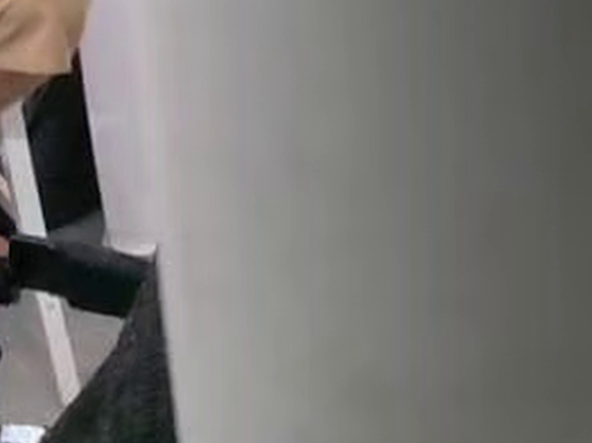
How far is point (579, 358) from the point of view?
0.175 ft

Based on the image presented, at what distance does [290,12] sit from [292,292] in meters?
0.018

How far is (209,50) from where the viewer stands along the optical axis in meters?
0.055

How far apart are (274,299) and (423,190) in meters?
0.013

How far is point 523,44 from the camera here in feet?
0.150

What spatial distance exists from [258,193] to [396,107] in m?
0.011

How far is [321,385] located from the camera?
59 mm

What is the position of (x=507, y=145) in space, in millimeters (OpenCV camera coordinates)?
(11, -4, 48)

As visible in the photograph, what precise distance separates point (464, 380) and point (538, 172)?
0.015 m

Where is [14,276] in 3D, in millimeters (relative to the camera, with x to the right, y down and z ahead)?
(-96, 19, 322)

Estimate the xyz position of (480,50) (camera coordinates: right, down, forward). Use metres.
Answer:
(0.010, -0.009, 0.047)

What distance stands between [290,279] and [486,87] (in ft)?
0.058

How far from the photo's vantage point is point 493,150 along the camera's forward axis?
0.049m

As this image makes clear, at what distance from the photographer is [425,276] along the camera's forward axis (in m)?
0.053

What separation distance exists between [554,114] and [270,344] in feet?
0.079

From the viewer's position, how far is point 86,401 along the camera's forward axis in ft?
0.249

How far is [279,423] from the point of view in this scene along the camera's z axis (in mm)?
62

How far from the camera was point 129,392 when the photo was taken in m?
0.074
